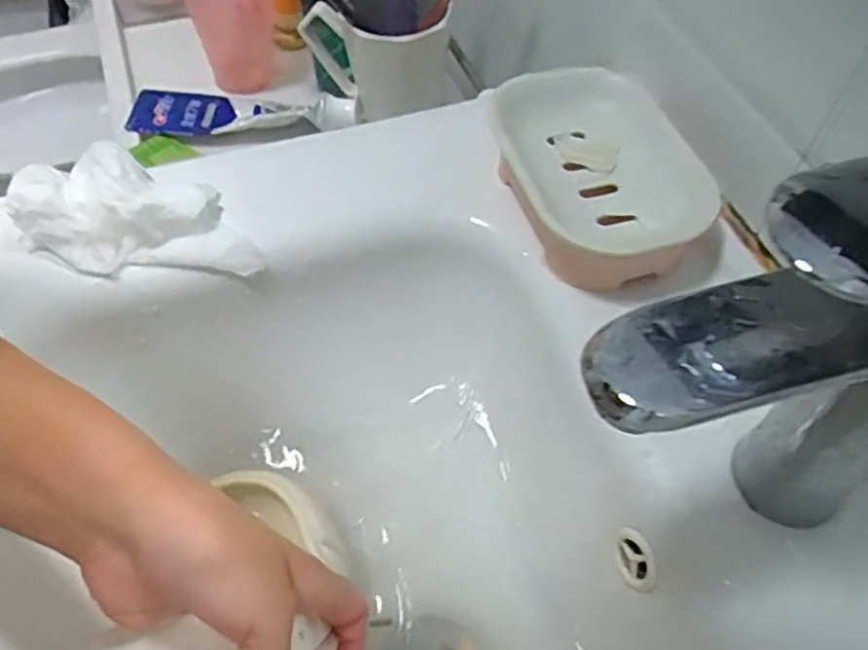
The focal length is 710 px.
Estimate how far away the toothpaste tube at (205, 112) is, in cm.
61.2
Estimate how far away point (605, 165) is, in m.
0.381
